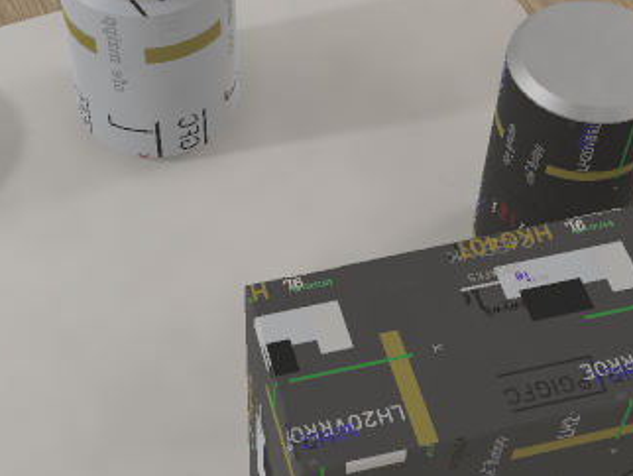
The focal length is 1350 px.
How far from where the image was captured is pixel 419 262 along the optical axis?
352 mm

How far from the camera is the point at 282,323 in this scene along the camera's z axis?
339 millimetres

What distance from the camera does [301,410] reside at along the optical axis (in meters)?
0.324

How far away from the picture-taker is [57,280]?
0.614 m

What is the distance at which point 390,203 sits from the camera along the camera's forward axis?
64.7 cm

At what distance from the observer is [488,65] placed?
2.307ft

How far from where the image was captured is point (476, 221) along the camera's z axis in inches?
24.34

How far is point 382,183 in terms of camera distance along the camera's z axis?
2.145ft

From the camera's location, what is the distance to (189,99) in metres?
0.628
